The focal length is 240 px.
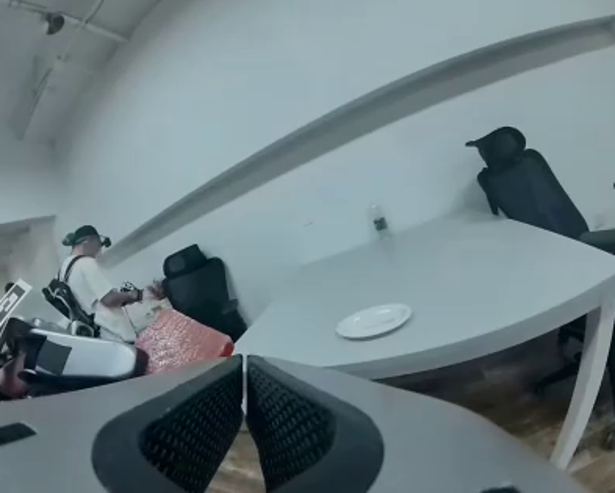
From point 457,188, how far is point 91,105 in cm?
295.0

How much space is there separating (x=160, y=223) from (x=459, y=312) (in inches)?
77.18

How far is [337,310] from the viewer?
27.67 inches

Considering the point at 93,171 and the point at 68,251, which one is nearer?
the point at 93,171

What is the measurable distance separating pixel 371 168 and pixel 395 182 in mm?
147

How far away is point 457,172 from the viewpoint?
120.2 cm

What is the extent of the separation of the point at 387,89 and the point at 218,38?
106.4 cm

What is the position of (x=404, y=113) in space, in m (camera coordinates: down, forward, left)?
(-0.698, 1.183, -0.546)

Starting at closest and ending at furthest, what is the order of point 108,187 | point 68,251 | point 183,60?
point 183,60
point 108,187
point 68,251

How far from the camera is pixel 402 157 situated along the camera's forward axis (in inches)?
48.91

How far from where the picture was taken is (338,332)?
1.817 feet

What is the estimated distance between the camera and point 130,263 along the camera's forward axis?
187.2 centimetres

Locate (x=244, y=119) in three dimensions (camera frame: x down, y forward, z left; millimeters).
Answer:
(-734, 1226, 332)

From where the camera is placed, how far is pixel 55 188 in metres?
1.65

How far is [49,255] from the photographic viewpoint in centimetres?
172.9

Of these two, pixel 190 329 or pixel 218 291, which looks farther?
pixel 218 291

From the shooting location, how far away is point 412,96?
3.777ft

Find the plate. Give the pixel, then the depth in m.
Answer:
(373,320), 0.572 m
